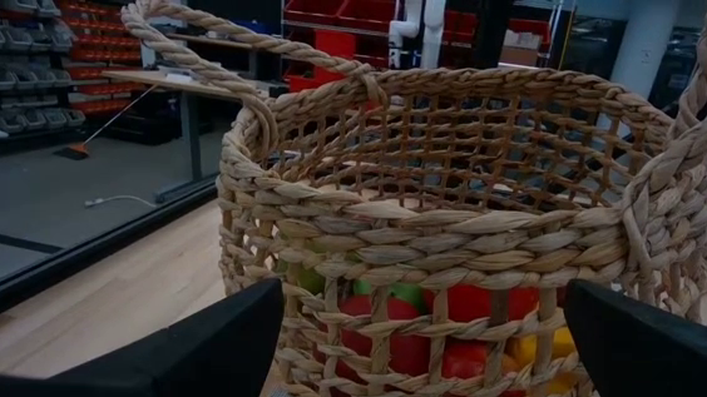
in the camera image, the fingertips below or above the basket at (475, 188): below
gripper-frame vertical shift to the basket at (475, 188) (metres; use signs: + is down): 0.044
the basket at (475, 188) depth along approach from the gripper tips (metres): 0.298
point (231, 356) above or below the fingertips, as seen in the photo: below
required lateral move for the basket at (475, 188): right
